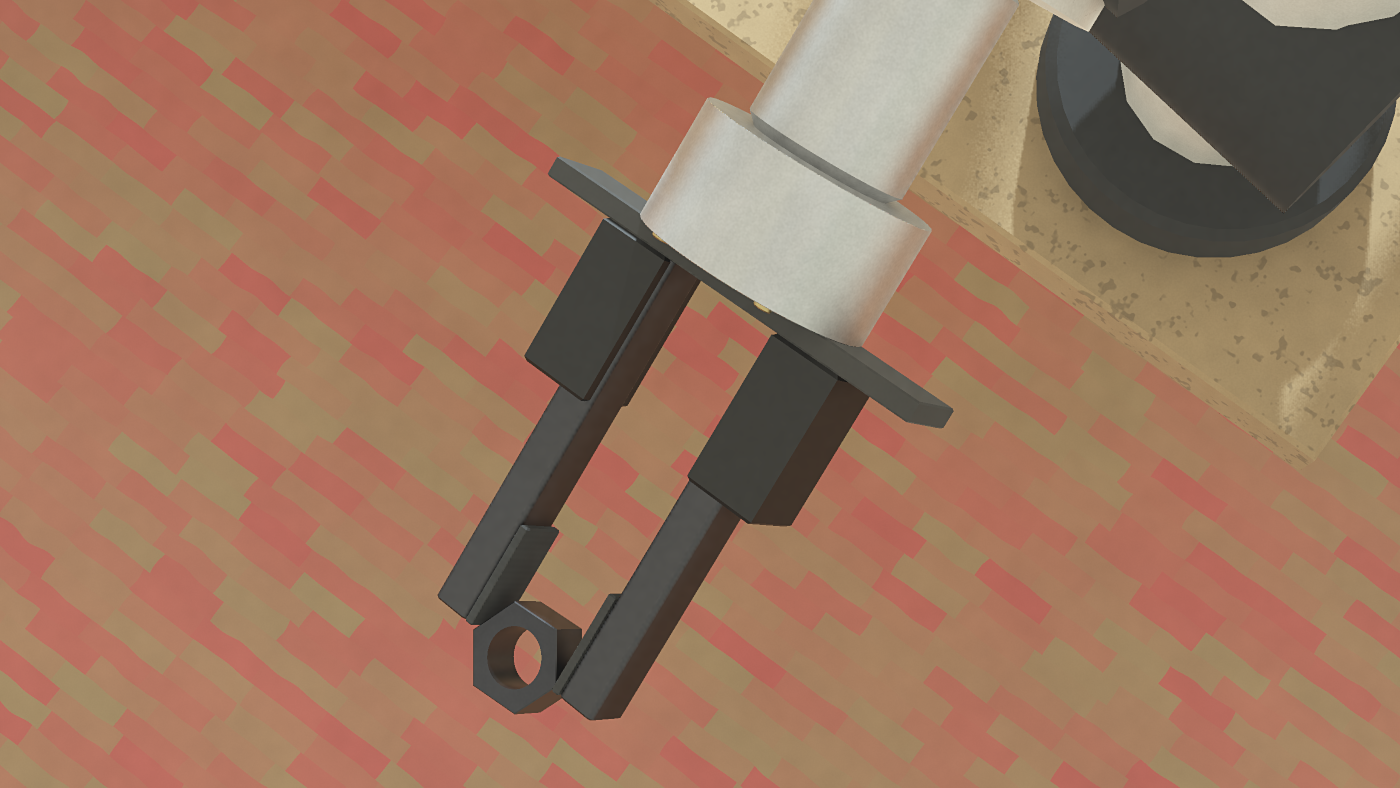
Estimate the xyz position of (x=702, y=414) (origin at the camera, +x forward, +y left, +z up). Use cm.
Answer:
(175.6, -0.2, -1.5)

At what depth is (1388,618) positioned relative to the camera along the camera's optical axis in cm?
172.9

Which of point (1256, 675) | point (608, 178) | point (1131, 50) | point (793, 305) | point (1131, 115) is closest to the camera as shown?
point (793, 305)

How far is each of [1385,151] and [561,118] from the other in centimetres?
89.9

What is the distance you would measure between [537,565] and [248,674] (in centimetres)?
111.0

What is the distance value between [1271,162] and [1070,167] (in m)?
0.125

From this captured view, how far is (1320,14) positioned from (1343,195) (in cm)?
14.9

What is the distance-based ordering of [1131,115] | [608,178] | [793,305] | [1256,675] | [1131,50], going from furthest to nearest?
[1256,675] → [1131,115] → [1131,50] → [608,178] → [793,305]

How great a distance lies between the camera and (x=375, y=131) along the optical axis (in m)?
1.794

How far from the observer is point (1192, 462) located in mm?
1749

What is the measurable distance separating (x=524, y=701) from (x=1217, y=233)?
16.39 inches

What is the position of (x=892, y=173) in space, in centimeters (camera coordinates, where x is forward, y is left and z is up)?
(60.6, -4.8, 5.5)

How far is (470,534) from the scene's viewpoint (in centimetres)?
174.1

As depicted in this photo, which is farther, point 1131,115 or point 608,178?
point 1131,115

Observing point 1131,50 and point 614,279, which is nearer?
point 614,279

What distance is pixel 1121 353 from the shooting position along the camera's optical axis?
1763 millimetres

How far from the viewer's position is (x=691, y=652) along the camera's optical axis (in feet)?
5.662

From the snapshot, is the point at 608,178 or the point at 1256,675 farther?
the point at 1256,675

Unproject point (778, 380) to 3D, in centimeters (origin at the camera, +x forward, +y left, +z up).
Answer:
(60.9, -2.0, 0.3)

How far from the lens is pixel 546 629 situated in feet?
2.098

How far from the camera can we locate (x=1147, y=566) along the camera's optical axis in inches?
68.34

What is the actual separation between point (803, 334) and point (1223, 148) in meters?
0.316

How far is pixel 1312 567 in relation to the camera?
1735mm
